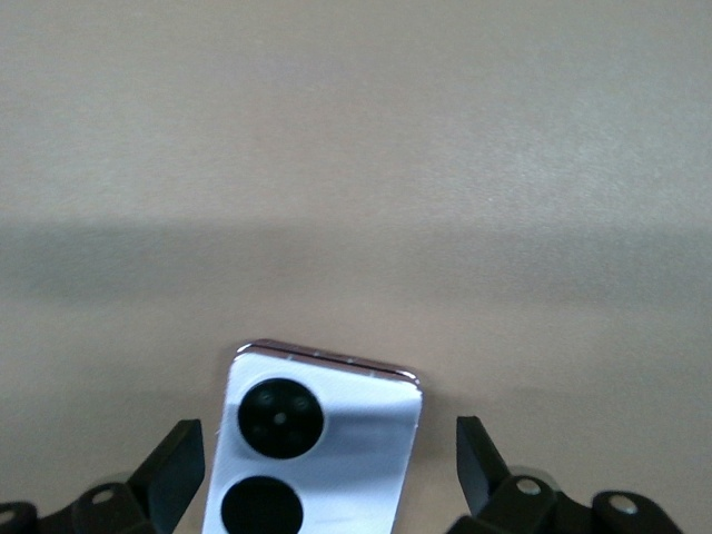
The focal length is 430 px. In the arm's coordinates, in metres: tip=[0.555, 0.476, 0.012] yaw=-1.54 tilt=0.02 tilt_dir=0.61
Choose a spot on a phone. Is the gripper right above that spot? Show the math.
Phone: at (319, 425)
Where the gripper would land: (330, 425)
Offset right in the image ≈ -0.003 m
Offset up in the image ≈ 0.003 m
Image right, in the arm's axes = (cos(yaw), sin(yaw)) = (cos(-1.54), sin(-1.54)) = (0.031, -1.000)
Image up, in the arm's axes = (-sin(yaw), cos(yaw)) = (1.000, 0.031)
Move = offset right × image right + offset up × image up = -0.003 × (0.031, -1.000) + 0.003 × (1.000, 0.031) = (0.003, 0.003) m
Target = tip + move = (0.555, 0.476) + (0.003, 0.003) = (0.558, 0.479) m
Length of the move = √(0.003² + 0.003²) = 0.004 m
Lined up (within 0.02 m)? 0.004 < 0.02, so yes
